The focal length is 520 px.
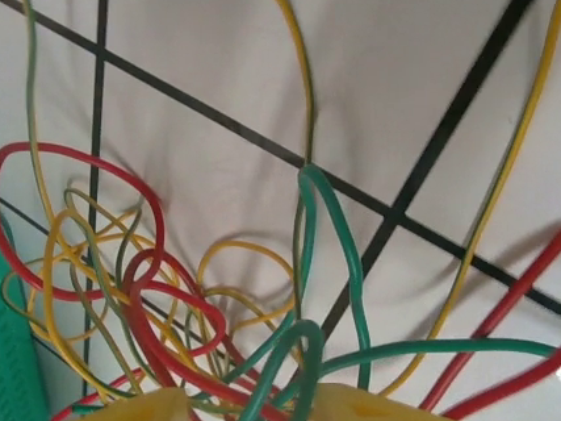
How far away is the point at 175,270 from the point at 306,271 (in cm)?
5.3

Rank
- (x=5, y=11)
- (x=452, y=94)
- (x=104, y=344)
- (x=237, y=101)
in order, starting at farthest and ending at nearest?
(x=104, y=344) → (x=5, y=11) → (x=237, y=101) → (x=452, y=94)

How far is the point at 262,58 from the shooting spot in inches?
5.18

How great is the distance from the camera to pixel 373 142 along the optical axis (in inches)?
5.07

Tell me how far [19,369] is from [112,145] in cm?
17.5

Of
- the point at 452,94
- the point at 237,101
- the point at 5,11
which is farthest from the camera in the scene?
the point at 5,11

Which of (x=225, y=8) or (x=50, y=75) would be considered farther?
(x=50, y=75)

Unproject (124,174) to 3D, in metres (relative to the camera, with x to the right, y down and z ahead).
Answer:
(-0.054, -0.012, 0.175)

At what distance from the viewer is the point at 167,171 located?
0.168 m

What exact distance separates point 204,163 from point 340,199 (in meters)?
0.045

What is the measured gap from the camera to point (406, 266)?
5.62 inches

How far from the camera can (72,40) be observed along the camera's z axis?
0.159m

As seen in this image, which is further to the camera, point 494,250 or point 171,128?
point 171,128

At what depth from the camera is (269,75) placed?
13.3cm

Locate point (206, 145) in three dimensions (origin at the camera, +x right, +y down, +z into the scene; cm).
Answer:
(-2.2, -1.9, 15.5)

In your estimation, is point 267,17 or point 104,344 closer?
point 267,17

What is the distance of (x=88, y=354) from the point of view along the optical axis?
0.267 metres

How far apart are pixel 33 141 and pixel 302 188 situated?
105mm

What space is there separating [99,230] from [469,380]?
140mm

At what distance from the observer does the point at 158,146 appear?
0.539 feet

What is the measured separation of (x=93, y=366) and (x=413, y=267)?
0.655 ft

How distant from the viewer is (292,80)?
131 mm

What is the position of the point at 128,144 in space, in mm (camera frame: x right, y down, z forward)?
(-51, -22, 171)
